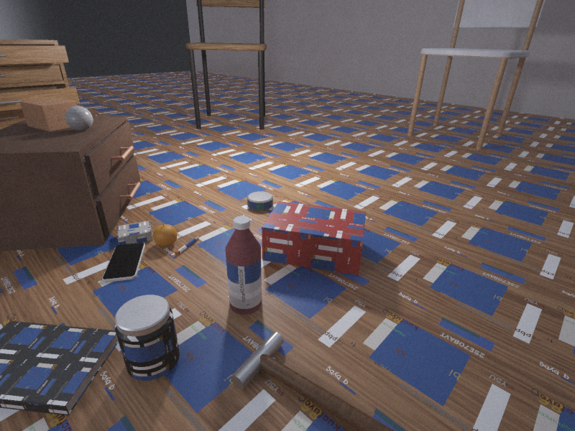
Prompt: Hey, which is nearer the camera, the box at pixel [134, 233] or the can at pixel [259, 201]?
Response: The box.

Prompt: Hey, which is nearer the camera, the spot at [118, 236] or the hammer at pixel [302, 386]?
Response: The hammer at pixel [302, 386].

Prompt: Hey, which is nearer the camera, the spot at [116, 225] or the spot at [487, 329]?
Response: The spot at [487, 329].

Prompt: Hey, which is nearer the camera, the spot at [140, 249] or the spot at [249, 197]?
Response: The spot at [140, 249].

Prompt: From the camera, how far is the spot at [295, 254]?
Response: 32.4 inches.

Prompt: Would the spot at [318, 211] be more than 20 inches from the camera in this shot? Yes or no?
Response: Yes.

